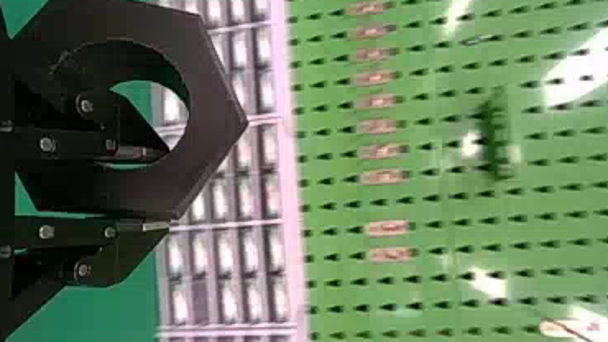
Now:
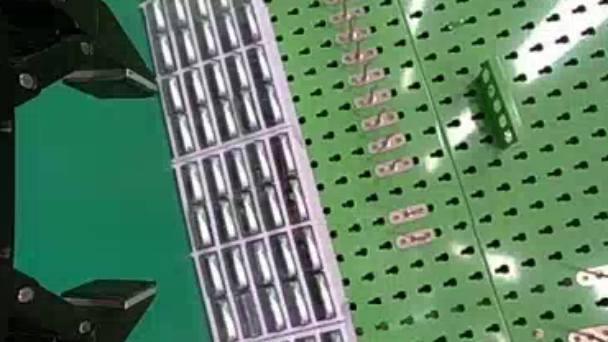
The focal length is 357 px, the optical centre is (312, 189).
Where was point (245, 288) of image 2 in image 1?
[202, 275]
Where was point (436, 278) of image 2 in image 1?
[402, 298]
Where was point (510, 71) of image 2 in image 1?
[522, 101]
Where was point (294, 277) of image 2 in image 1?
[253, 273]
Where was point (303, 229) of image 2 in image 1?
[272, 226]
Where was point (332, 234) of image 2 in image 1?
[306, 233]
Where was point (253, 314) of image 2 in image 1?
[205, 303]
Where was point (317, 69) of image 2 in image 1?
[324, 59]
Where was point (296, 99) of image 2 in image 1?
[295, 88]
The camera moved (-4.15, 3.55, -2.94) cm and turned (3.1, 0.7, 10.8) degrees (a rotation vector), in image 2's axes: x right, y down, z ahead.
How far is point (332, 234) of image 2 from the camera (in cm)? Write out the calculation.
Same point in image 1: (306, 233)
Lens distortion: small
Corrected for the turn = (306, 233) rotated by (-3.1, -0.7, -10.8) degrees = (312, 253)
Disparity in x = 312 - 332 = -20 px
Pixels from centre = 312 - 312 = 0 px
Depth = (focal length · move right - pixels from centre · move ahead) / disparity = (357 · (-4.15) - 0 · (-2.94)) / (-20) = (-1481.55 - 0) / (-20) = -1481.55 / (-20) = 74.1 cm
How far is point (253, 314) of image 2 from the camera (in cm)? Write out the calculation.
Same point in image 1: (205, 303)
Lens distortion: small
Corrected for the turn = (205, 303) rotated by (-3.1, -0.7, -10.8) degrees = (224, 344)
Disparity in y = 344 - 314 = 30 px
Pixels from centre = 344 - 189 = 155 px
Depth = (focal length · move down - pixels from centre · move ahead) / disparity = (357 · 3.55 - 155 · (-2.94)) / 30 = (1267.35 - (-455.7)) / 30 = 1723.05 / 30 = 57.4 cm
